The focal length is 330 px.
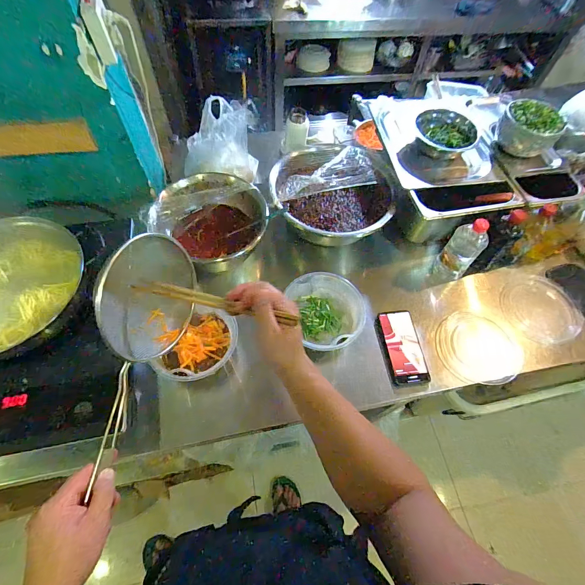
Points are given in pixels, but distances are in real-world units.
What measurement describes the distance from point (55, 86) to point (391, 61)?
80.50 inches

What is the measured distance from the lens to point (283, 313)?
1.414 ft

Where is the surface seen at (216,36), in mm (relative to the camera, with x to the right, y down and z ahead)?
(-387, -1301, 1671)

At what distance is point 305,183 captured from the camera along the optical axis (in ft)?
2.558

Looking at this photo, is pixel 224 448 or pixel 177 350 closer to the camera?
pixel 177 350

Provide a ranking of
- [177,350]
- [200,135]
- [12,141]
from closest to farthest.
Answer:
[177,350]
[12,141]
[200,135]

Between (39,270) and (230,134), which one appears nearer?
(39,270)

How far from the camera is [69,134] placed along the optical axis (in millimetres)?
749

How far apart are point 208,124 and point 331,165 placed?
1.186 feet

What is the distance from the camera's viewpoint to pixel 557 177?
83.4cm

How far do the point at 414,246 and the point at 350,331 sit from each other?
348 mm

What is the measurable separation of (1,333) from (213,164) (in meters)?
0.649

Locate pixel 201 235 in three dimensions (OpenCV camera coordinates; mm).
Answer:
(-220, -139, 795)

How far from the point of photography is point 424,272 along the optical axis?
850mm

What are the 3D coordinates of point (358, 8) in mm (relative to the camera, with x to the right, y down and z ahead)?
(407, -1744, 2017)

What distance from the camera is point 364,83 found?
7.193 feet

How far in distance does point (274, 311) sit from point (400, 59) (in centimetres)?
230.7

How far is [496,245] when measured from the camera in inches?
31.07

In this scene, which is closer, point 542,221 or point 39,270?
point 39,270

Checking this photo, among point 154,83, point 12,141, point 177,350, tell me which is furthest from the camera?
point 154,83

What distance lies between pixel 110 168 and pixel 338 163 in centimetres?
56.3

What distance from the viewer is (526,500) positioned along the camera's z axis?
3.702ft

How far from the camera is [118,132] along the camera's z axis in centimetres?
76.2
